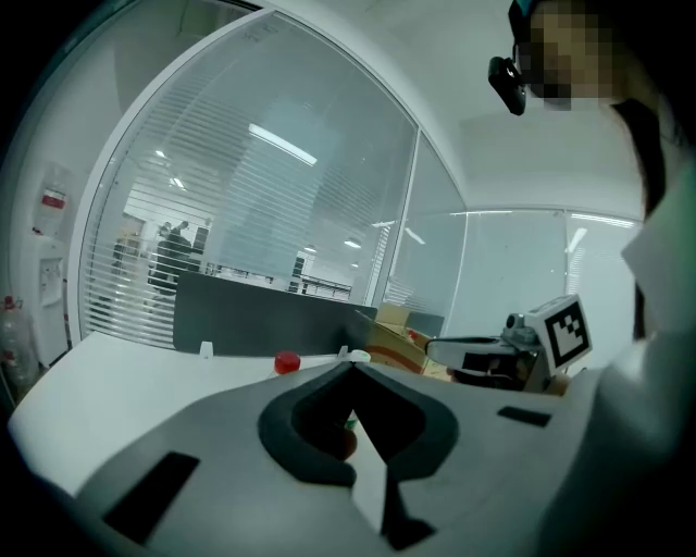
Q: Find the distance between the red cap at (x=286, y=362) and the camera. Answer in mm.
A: 178 mm from the camera.
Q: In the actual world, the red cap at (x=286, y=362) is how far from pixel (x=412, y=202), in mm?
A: About 1100 mm apart.
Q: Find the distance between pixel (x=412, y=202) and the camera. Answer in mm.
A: Looks like 964 mm.
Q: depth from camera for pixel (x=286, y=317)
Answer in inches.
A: I'd estimate 21.3 in.
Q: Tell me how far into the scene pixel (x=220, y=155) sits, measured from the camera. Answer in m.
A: Approximately 0.366 m.
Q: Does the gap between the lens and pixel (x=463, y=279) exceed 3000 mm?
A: no
